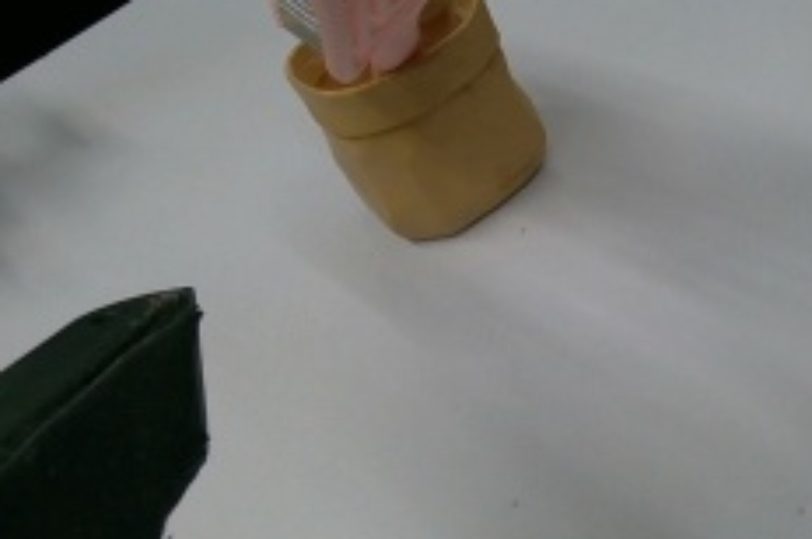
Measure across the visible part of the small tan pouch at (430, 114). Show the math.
Physical span ≈ 7.2 cm
Edge pixels: (337, 158), (512, 77)
Span in pixels = sqrt((512 - 337)^2 + (158 - 77)^2) = 193 px
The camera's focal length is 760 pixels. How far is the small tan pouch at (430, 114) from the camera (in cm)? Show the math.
Depth = focal length * physical span / span in pixels = 760 * 7.2 / 193 = 28.4 cm
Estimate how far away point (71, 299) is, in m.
0.35
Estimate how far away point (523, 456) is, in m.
0.23
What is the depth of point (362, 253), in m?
0.32
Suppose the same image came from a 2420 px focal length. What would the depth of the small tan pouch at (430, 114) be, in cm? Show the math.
Depth = focal length * physical span / span in pixels = 2420 * 7.2 / 193 = 90.3 cm
